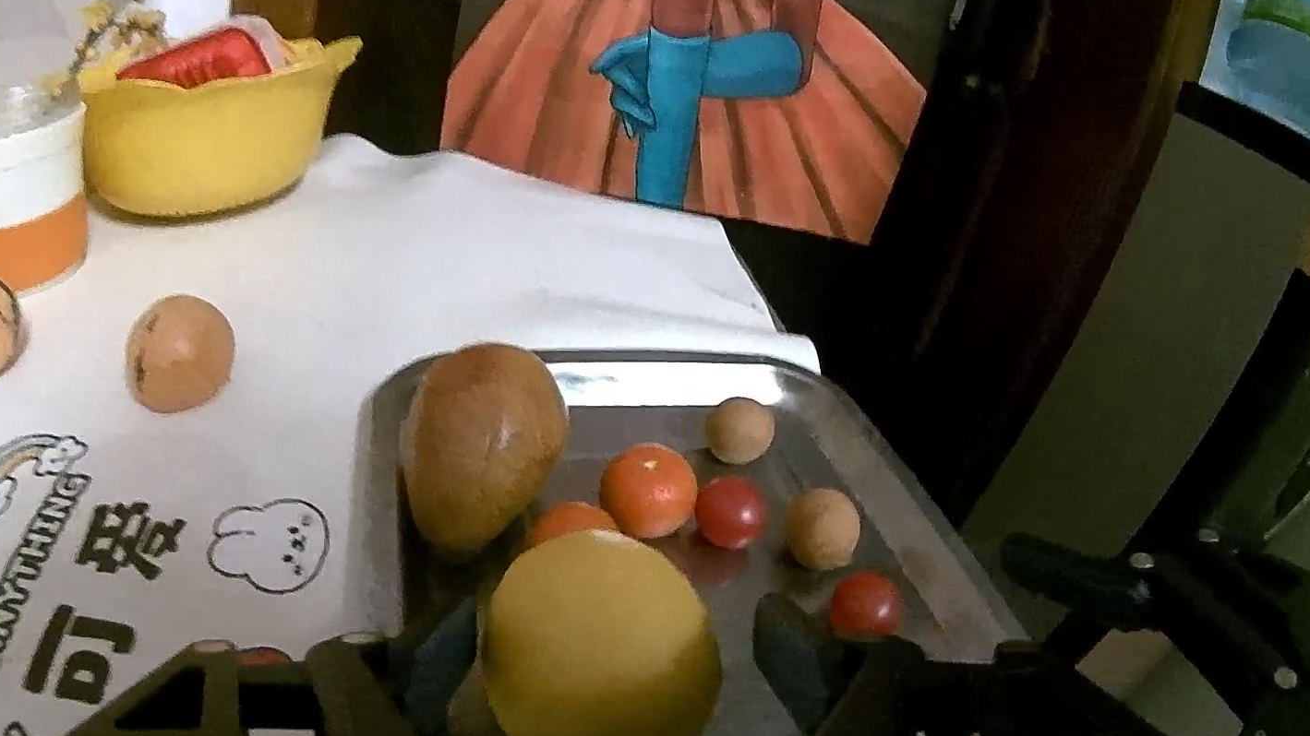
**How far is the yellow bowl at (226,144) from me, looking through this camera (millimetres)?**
Depth: 321 mm.

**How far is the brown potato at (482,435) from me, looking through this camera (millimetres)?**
Depth: 194 mm.

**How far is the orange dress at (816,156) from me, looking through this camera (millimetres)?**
Depth: 805 mm.

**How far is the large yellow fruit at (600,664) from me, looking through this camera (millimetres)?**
Depth: 121 mm.

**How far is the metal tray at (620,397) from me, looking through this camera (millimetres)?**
Depth: 289 mm.

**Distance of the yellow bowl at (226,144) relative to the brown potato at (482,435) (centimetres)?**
It's about 28.2 cm.

